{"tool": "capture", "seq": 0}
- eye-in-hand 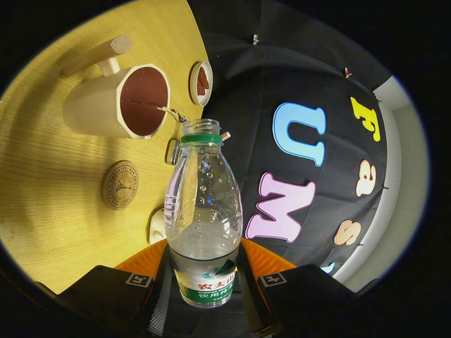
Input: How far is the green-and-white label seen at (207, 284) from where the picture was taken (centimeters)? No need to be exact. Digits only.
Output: 9
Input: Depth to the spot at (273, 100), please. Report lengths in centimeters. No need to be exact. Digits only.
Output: 68
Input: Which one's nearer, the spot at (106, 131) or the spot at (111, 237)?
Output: spot at (106, 131)
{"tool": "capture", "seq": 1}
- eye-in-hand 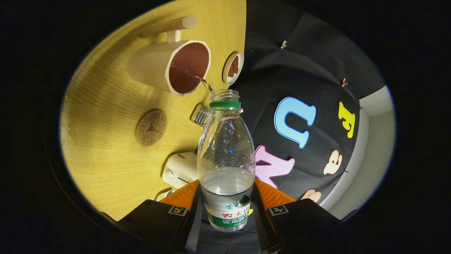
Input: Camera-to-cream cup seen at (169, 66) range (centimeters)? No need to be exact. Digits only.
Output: 8
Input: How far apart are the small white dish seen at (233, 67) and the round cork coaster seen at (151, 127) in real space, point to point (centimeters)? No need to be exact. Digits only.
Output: 50
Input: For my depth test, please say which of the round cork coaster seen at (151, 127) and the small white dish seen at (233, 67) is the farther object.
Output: small white dish
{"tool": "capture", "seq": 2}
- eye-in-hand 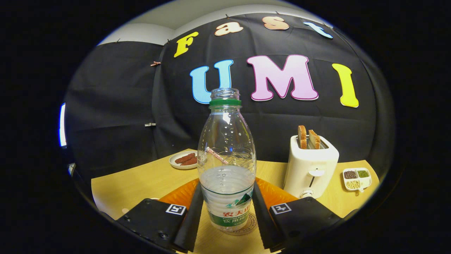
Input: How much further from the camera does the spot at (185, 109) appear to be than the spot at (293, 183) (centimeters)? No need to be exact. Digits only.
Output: 60
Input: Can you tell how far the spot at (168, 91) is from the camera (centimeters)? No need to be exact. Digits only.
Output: 87
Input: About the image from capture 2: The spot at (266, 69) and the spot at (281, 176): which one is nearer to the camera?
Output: spot at (281, 176)
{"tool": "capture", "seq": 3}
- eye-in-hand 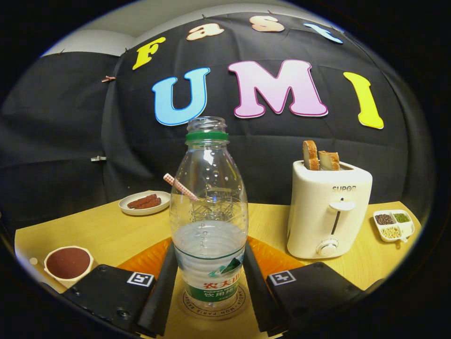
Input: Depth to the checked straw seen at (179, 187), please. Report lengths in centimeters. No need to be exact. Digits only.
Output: 10
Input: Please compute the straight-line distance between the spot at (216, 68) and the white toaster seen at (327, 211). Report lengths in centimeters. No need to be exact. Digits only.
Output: 69
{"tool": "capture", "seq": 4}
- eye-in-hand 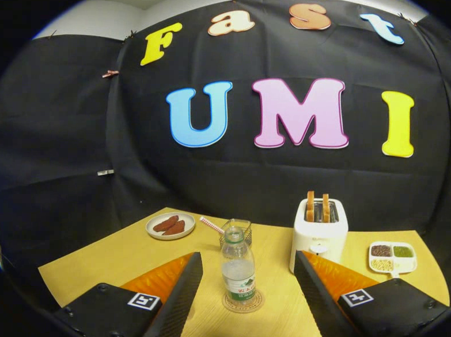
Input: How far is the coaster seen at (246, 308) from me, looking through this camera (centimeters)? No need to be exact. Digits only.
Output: 26
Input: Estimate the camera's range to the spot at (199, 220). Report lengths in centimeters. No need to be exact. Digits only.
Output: 72
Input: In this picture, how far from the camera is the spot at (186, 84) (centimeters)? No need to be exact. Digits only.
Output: 80
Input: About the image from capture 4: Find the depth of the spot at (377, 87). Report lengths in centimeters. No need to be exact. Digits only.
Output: 47
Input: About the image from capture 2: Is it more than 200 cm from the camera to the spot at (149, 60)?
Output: nope
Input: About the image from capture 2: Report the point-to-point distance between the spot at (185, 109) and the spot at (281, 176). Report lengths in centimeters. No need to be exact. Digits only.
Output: 78
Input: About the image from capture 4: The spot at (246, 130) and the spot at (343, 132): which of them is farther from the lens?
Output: spot at (246, 130)
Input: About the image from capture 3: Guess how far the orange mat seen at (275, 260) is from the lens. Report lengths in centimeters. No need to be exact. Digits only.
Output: 9
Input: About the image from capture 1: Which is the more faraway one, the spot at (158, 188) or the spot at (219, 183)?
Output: spot at (158, 188)
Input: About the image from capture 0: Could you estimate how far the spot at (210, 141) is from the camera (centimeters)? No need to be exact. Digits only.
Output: 10
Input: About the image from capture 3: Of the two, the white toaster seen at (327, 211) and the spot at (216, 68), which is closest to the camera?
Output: white toaster seen at (327, 211)
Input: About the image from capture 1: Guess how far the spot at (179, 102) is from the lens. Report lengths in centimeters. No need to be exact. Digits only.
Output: 29
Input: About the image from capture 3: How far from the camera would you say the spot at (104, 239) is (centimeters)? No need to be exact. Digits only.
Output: 24
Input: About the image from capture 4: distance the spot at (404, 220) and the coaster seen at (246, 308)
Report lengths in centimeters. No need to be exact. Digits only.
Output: 73
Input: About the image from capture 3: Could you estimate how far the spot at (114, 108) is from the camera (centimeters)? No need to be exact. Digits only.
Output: 80
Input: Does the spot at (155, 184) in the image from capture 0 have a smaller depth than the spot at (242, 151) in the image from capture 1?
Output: nope
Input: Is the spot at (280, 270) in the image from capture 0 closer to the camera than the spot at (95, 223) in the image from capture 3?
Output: yep
